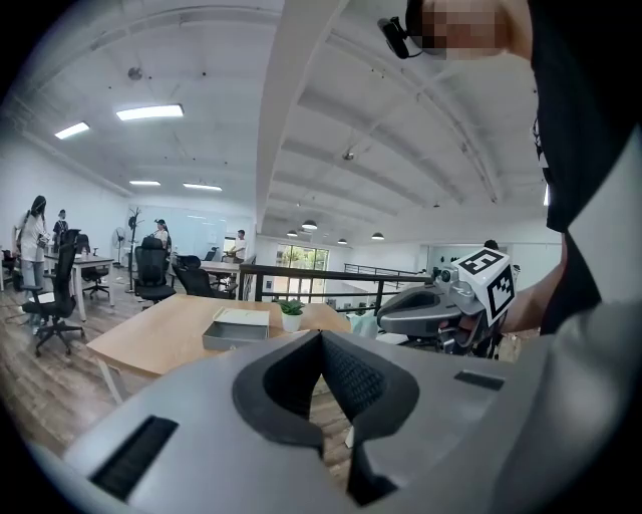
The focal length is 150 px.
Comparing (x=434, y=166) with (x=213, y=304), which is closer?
(x=213, y=304)

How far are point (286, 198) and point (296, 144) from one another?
2.857 meters

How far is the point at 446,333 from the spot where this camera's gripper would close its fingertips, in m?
0.176

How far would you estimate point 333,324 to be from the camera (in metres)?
0.877

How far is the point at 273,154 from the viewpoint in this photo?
1425 mm

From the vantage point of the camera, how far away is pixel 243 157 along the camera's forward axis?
3742 mm

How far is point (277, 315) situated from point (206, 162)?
573.8 centimetres

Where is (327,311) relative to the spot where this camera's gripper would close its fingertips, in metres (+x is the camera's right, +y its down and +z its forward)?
(0.042, 0.354, 0.999)

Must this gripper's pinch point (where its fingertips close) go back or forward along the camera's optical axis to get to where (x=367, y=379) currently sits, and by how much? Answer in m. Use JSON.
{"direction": "back", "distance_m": 0.050}

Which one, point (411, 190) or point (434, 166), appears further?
point (411, 190)

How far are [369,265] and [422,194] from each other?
3.746 meters

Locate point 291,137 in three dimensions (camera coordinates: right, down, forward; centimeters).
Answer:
(-70.8, -291.2, 305.1)

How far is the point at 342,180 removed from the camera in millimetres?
4793

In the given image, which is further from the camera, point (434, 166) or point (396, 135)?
point (434, 166)

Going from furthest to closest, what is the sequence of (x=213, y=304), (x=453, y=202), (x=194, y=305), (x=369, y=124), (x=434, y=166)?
(x=453, y=202)
(x=434, y=166)
(x=369, y=124)
(x=213, y=304)
(x=194, y=305)

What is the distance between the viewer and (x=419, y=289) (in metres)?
0.211

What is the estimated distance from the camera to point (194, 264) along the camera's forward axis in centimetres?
127.2

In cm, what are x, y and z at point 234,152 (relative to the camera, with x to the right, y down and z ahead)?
(-248.1, -303.7, 348.2)

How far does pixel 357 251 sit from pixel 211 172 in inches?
272.03

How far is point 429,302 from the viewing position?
19.2 cm

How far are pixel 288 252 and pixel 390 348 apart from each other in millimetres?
7060

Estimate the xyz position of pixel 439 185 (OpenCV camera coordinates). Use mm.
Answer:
(3491, -2138, 3532)

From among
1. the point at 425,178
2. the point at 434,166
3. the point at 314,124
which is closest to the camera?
the point at 314,124

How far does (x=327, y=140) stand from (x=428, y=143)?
90.78 inches

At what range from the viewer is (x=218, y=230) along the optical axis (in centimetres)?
510.9

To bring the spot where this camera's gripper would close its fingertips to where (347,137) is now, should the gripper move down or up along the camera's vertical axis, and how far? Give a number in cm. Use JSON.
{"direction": "up", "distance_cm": 280.2}

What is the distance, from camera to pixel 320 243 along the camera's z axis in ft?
23.462
